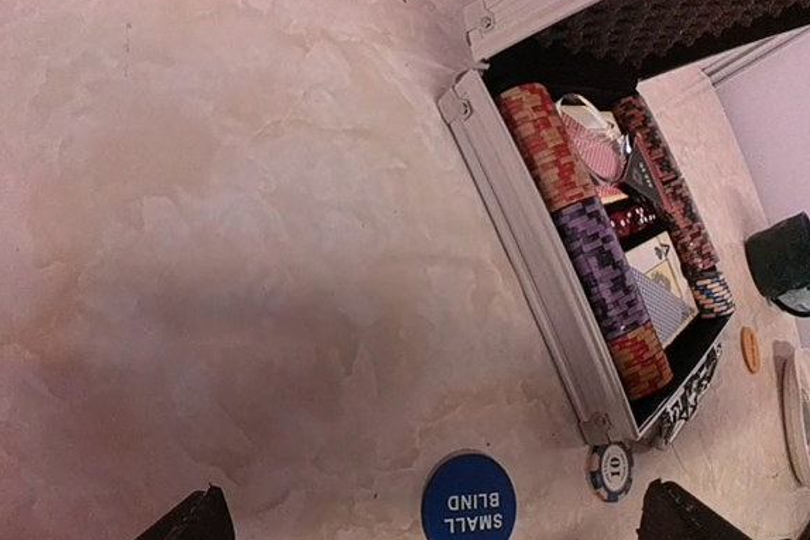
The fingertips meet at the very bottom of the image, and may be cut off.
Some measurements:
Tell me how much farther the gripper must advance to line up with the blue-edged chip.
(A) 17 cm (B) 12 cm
B
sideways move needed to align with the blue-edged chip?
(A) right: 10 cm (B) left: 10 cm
A
